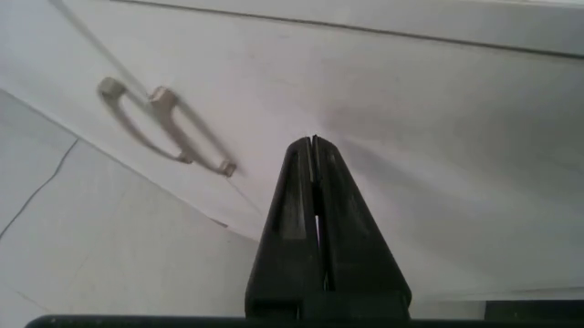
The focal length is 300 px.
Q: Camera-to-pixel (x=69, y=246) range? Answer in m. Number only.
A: 1.079
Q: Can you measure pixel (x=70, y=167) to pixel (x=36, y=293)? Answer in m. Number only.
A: 0.505
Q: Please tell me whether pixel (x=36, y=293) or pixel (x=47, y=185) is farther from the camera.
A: pixel (x=47, y=185)
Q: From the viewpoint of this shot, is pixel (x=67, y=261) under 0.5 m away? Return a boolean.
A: false
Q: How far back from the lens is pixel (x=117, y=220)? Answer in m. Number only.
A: 1.092
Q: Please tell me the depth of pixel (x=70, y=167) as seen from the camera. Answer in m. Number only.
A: 1.272
